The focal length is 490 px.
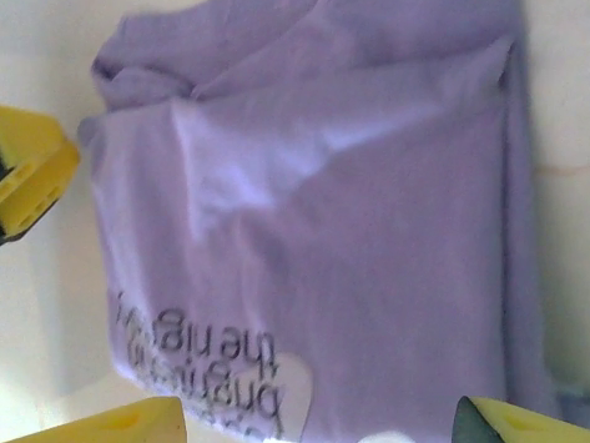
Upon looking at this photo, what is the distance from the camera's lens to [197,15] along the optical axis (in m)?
0.249

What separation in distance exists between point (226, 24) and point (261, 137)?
8.3cm

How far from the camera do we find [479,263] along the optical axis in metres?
0.150

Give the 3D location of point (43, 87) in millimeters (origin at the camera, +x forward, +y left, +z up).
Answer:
(359, 179, 95)

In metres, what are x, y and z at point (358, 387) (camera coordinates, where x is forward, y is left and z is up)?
(0.169, -0.022, -0.058)

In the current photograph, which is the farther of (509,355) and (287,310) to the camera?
(287,310)

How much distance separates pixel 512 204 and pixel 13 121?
229 millimetres

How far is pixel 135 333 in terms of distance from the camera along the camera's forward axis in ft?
0.849

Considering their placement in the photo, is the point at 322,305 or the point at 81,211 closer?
the point at 322,305

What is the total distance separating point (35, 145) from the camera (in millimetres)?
250

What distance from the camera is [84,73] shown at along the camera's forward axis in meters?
0.322

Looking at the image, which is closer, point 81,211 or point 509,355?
point 509,355

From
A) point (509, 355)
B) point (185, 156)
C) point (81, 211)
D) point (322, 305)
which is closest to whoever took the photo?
point (509, 355)

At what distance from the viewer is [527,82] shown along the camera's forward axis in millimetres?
157

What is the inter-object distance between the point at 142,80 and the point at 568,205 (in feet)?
0.704

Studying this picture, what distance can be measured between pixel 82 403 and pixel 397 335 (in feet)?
1.193

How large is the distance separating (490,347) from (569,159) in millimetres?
66

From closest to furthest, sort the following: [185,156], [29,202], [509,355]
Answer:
1. [509,355]
2. [185,156]
3. [29,202]

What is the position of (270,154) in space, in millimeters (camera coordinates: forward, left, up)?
(183, 9, 25)

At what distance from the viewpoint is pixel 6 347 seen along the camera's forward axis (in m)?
0.519

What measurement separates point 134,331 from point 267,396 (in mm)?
99

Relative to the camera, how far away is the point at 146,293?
0.790ft

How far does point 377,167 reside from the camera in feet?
0.562
